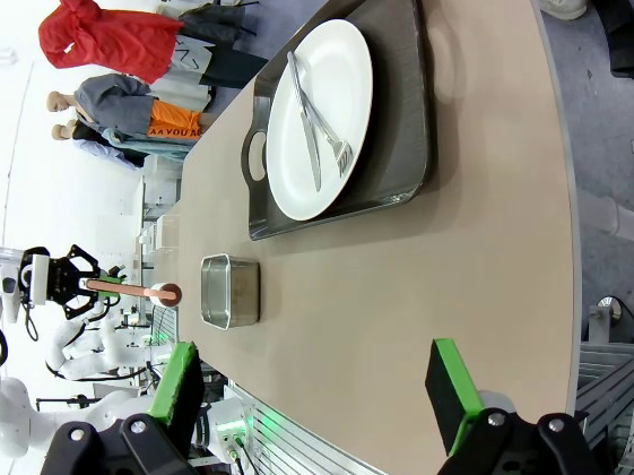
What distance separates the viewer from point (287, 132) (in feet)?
1.867

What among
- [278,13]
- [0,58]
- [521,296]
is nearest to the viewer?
[521,296]

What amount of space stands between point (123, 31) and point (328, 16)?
1.934 metres

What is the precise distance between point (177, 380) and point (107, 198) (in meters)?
5.234

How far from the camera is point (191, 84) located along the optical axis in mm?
3726

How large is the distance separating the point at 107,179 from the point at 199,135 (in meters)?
2.071

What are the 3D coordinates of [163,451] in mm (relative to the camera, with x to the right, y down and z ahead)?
(-40, 55, 90)

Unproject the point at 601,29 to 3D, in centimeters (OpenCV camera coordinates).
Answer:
(85.4, -63.0, 90.4)

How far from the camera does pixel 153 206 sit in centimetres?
427.8

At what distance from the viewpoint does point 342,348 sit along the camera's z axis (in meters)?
0.453

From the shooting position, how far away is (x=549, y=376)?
0.238m

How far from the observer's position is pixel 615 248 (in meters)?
0.898

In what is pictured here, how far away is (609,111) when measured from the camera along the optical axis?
0.918 meters

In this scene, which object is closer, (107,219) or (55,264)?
(55,264)

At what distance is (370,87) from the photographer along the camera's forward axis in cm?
39.3

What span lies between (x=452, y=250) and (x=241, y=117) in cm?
61.0

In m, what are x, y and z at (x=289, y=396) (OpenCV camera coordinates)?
(-0.040, 0.228, 0.558)

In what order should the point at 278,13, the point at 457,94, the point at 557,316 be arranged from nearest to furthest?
the point at 557,316 → the point at 457,94 → the point at 278,13

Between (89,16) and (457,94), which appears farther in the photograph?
(89,16)

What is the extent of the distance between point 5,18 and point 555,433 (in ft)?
16.273

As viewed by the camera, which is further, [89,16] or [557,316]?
[89,16]

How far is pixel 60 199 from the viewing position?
427.9 centimetres

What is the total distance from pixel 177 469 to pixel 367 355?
0.346 m
